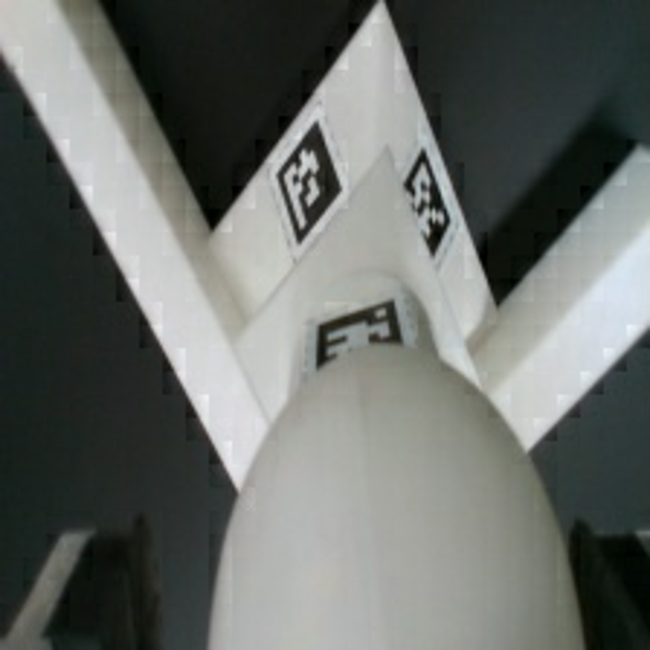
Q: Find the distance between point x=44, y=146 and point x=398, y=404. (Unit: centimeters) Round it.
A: 18 centimeters
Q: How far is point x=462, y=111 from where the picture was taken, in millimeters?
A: 182 millimeters
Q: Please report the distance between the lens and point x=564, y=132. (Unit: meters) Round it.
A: 0.18 meters
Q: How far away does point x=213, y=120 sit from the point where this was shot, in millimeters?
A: 183 millimeters
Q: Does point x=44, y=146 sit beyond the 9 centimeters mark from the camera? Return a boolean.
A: true
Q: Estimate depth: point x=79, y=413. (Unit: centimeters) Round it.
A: 21 centimeters
